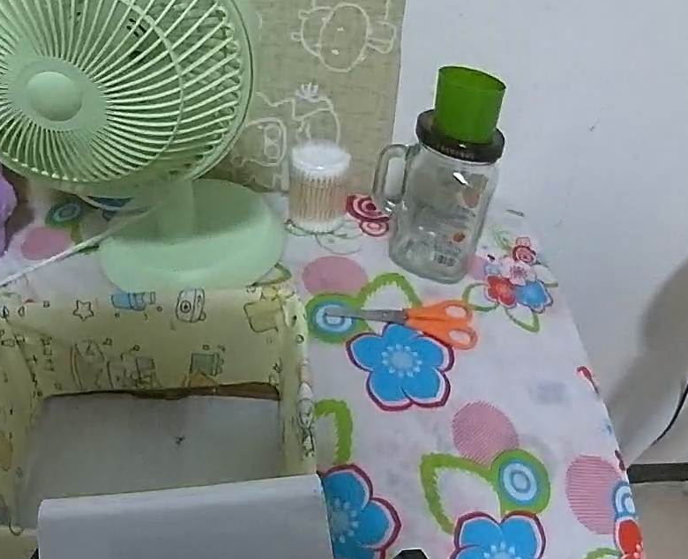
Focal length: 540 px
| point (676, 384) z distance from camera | 637 mm |
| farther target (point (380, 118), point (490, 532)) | point (380, 118) |
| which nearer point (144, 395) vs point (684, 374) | point (144, 395) |
